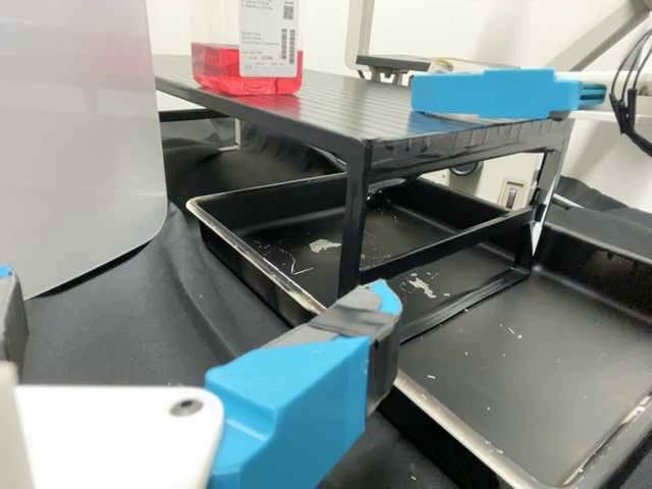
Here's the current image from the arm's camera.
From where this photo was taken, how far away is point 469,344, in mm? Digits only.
339
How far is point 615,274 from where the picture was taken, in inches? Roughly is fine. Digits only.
16
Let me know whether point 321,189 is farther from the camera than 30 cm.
Yes.
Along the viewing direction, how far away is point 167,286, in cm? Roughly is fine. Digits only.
37
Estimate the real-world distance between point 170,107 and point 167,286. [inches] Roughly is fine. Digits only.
21
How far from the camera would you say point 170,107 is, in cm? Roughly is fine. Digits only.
82
